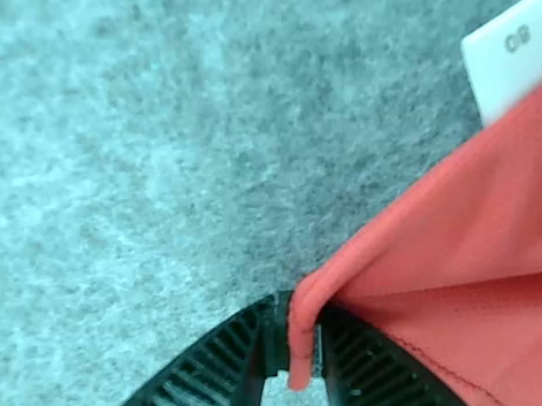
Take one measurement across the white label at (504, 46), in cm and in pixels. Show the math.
Physical span ≈ 1.4 cm
Opposite edges: (488, 22), (533, 89)
Span in the image = sqrt((533 - 488)^2 + (89 - 22)^2) = 81 px
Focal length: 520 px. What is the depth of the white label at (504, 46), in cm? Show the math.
Depth = focal length * physical span / span in the image = 520 * 1.4 / 81 = 9.0 cm
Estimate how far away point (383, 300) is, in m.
0.116
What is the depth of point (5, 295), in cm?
11.5
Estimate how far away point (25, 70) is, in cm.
9.3
